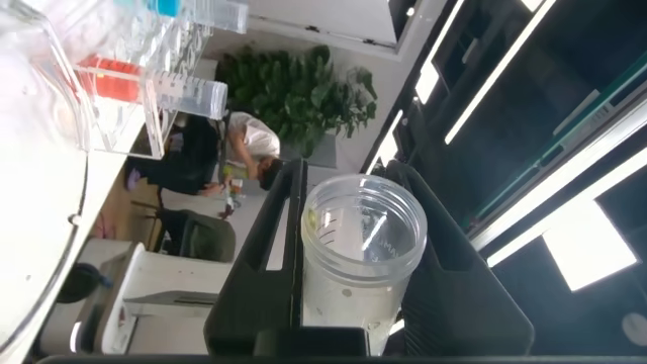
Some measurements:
I need the actual distance from the point at (x=436, y=71) to the point at (x=150, y=250), not the on-screen one. 3.97 meters.
Please compute the straight-line distance between the point at (x=266, y=64) and the point at (x=541, y=302). 3.21 meters.
Report the depth value at the point at (x=266, y=64). 2.60 meters.
From the camera's point of view, is the point at (x=436, y=71) more than 1.8 meters away? Reply YES or NO. YES.
Which is nearest the camera out of the point at (x=84, y=68) and the point at (x=550, y=239)? The point at (x=84, y=68).
Let me know the depth of the point at (x=150, y=250). 2.89 meters.
Report the depth value at the point at (x=583, y=302). 2.61 meters.
